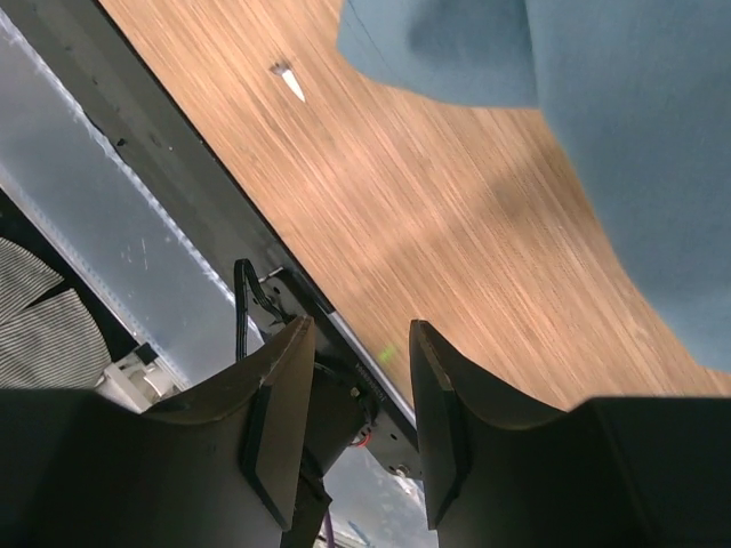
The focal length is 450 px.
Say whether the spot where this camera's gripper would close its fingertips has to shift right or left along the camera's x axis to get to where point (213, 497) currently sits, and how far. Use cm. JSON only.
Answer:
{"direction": "left", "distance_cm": 1.8}

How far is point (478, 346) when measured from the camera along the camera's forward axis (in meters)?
0.234

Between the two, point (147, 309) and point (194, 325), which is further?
point (147, 309)

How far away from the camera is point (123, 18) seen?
251 millimetres

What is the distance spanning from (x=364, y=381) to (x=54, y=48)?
322mm

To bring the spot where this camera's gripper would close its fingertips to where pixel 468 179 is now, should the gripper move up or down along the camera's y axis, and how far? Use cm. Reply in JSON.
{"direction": "up", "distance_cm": 5.5}

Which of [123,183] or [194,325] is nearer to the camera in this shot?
[123,183]

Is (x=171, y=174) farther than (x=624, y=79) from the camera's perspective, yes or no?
Yes

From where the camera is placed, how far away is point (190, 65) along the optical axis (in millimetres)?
240

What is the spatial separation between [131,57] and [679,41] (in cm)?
27.9

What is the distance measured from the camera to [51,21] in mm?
293

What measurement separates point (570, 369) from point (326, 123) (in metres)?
0.159

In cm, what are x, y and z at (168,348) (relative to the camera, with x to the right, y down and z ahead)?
(-28.6, 10.8, 64.1)

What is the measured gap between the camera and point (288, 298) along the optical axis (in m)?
0.313

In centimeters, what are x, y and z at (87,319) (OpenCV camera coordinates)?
(-58.8, 9.6, 93.2)

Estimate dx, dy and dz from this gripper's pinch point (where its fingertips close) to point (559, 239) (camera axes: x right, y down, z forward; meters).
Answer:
(0.075, -0.031, 0.018)

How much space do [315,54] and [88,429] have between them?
18.3 cm

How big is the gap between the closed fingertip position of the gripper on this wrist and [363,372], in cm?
17.6

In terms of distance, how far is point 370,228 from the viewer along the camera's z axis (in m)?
0.230

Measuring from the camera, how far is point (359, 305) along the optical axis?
0.280m

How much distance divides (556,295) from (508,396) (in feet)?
0.381

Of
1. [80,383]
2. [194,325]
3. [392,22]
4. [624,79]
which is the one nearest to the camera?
[624,79]

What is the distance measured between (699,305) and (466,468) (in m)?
0.107

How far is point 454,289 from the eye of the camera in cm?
21.9

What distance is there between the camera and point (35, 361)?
0.881 m

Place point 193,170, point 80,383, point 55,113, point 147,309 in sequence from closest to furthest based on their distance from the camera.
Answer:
point 193,170 < point 55,113 < point 147,309 < point 80,383

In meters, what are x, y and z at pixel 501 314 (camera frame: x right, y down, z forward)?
(0.063, 0.019, 0.210)
